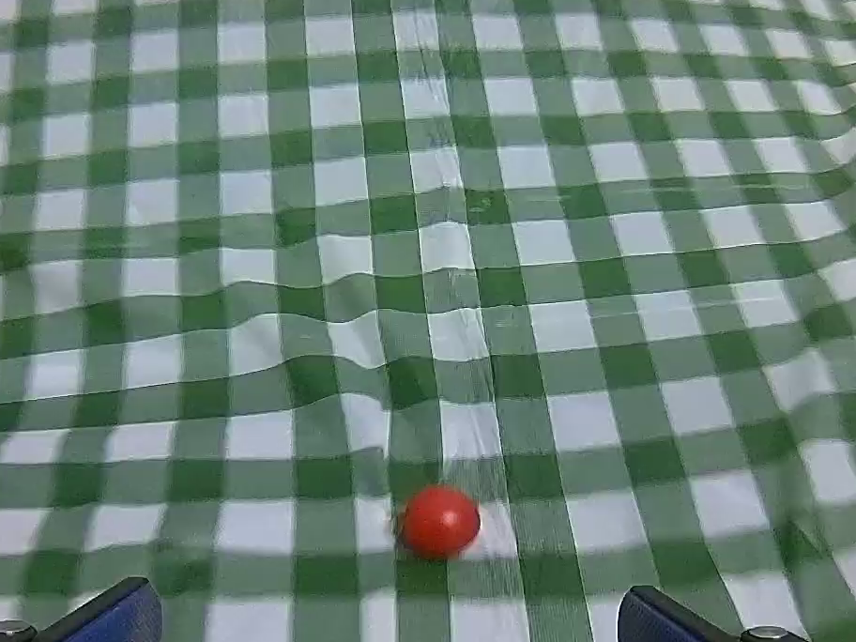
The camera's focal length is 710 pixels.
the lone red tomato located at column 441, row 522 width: 3.2 centimetres
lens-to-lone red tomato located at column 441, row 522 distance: 29.0 centimetres
